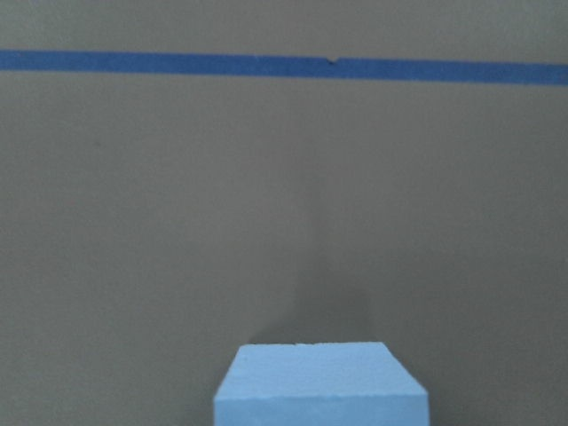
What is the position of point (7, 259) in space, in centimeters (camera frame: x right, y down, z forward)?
(-12.1, 2.0, 18.0)

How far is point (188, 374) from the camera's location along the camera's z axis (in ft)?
0.567

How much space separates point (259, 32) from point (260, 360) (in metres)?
0.139

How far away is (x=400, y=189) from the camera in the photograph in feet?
0.584

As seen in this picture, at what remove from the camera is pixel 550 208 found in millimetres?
177

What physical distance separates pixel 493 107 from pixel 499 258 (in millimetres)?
66

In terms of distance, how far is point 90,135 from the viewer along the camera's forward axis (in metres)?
0.183

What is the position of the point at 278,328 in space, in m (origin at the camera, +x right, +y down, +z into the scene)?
(-0.002, 0.048, 0.173)

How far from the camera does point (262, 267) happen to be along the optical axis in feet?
0.577

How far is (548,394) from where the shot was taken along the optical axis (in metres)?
0.171

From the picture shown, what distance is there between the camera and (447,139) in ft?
0.590

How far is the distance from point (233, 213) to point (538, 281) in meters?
0.133

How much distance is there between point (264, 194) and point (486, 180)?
0.317ft

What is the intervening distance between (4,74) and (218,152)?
0.105 m

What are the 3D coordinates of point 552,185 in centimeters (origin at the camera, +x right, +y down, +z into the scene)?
(11.6, -1.3, 17.8)

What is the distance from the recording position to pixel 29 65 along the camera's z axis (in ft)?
0.608

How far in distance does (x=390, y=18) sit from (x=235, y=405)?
0.169 meters

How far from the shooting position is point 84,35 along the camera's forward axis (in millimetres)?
186
